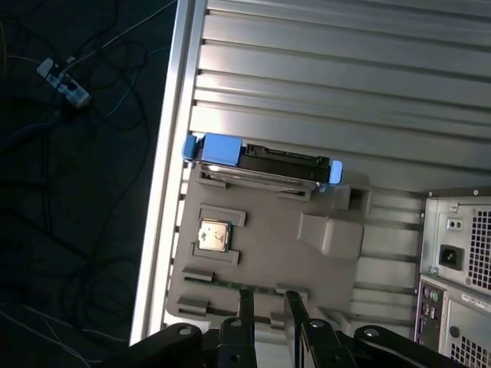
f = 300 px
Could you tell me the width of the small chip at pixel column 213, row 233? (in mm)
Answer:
34 mm
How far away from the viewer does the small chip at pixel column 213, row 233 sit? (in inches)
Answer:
13.9 in
